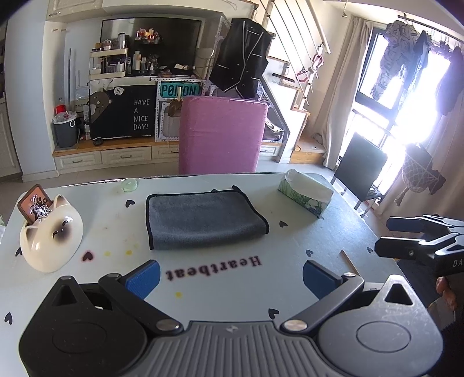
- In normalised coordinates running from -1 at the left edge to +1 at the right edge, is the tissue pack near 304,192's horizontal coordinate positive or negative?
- positive
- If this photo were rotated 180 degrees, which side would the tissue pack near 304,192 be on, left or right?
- left
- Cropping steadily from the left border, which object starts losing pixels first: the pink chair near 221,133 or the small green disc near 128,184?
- the small green disc
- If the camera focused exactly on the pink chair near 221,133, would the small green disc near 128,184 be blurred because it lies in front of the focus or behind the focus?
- in front of the focus
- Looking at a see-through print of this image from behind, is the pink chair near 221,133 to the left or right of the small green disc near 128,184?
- left
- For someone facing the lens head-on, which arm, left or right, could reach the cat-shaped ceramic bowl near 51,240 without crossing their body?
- right
